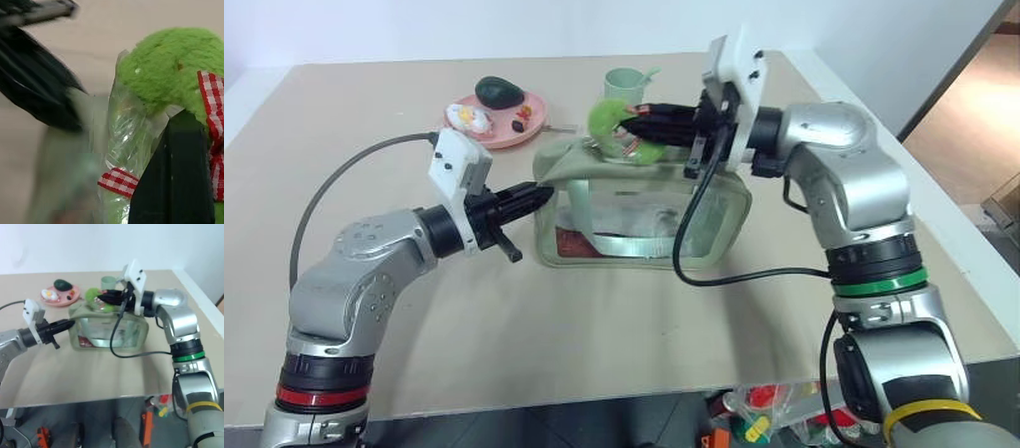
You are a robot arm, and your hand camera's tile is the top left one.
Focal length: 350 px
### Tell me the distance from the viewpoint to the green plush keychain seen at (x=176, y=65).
Around 10.0 cm

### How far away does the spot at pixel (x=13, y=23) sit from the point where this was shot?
Around 19.7 cm

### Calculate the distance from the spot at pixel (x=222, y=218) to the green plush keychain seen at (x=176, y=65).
Around 4.7 cm

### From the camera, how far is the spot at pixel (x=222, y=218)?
Around 7.1 cm

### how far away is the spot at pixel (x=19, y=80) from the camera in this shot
Around 18.3 cm

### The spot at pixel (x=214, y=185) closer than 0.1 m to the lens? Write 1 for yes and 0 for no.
1

